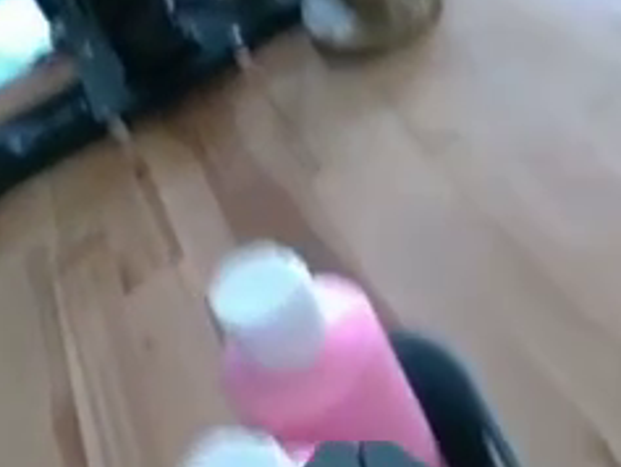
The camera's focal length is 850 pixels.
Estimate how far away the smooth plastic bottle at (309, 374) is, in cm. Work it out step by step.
Actual size ≈ 4.7 cm
Opposite edges: (237, 408), (386, 338)
Size in the image = √((386 − 237)² + (408 − 338)²) = 165 px
Distance = focal length × actual size / size in the image = 850 × 4.7 / 165 = 24.2 cm
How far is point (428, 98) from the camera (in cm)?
52.1
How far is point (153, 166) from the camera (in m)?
0.591
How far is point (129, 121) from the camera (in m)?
0.631
